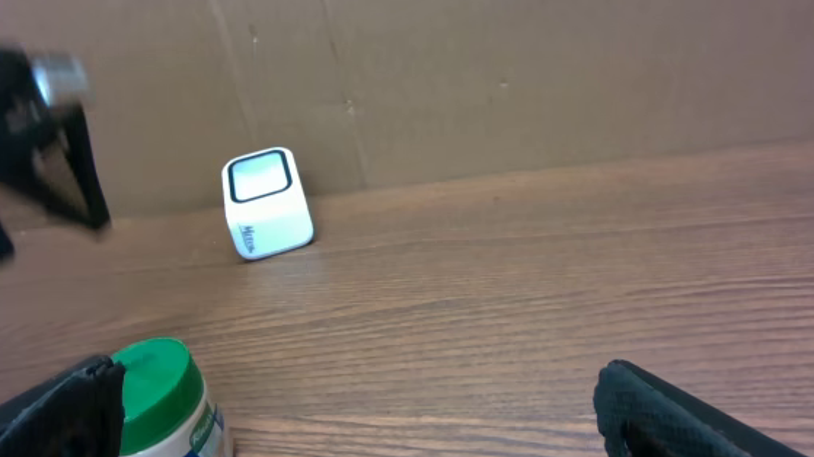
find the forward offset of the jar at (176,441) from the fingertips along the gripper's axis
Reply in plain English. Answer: Moving straight along its axis, the tool tip reaches the level of the jar at (176,441) after 10.7 centimeters.
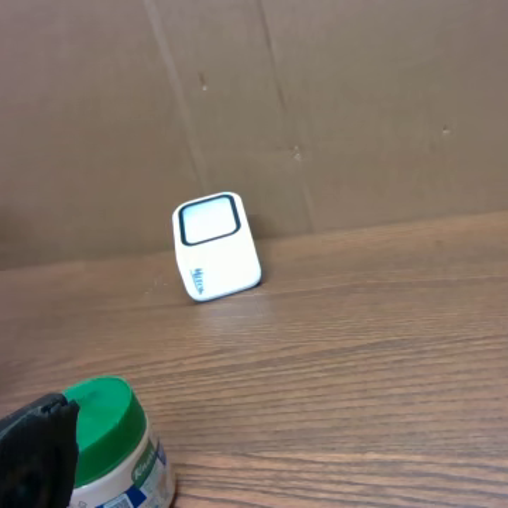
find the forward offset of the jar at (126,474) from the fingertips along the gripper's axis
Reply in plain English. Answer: Moving straight along its axis, the tool tip reaches the level of the jar at (126,474) after 10.7 centimeters.
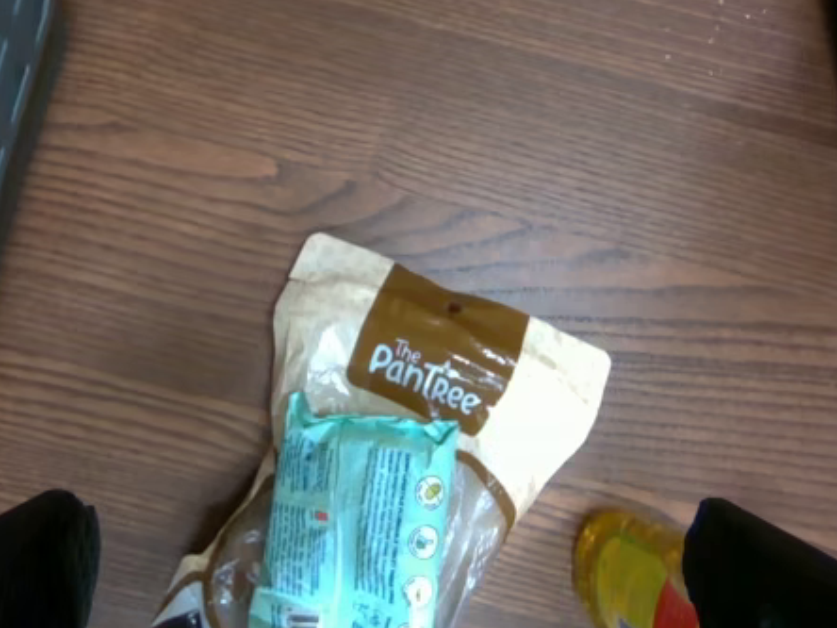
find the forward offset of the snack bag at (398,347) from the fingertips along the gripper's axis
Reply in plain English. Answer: Moving straight along its axis, the tool tip reaches the level of the snack bag at (398,347) after 16.4 centimeters.
